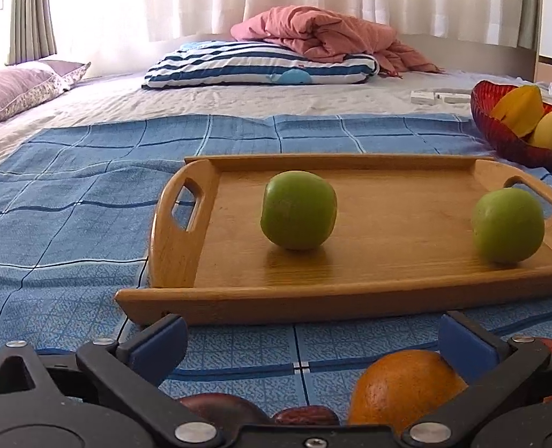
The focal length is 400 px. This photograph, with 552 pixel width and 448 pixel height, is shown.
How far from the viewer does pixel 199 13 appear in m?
1.488

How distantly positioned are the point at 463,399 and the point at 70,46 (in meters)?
1.881

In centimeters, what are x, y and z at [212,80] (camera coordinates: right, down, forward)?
(-19.0, -41.4, 110.1)

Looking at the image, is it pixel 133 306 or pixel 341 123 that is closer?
pixel 133 306

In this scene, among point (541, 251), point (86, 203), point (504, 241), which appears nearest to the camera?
point (504, 241)

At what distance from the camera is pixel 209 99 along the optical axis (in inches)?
35.99

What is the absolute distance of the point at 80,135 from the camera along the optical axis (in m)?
0.594

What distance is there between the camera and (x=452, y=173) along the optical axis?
0.444 m

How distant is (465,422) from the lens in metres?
0.059

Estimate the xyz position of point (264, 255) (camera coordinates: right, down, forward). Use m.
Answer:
(-0.009, 0.024, 0.301)

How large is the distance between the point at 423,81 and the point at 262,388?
1.262m

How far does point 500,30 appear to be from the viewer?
1521 millimetres

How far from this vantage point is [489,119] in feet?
1.695

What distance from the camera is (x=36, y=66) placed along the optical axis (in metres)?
1.227

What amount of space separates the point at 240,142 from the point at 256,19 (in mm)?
863

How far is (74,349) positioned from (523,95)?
2.188 ft

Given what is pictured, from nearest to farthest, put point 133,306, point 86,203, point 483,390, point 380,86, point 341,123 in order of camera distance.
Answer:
point 483,390, point 133,306, point 86,203, point 341,123, point 380,86

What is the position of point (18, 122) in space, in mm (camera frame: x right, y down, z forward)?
(-729, -278, 926)

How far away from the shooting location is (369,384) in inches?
5.45

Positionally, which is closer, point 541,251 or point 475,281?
point 475,281

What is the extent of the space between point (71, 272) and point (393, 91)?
0.961m

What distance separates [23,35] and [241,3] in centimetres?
92.7

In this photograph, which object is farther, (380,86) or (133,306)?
(380,86)
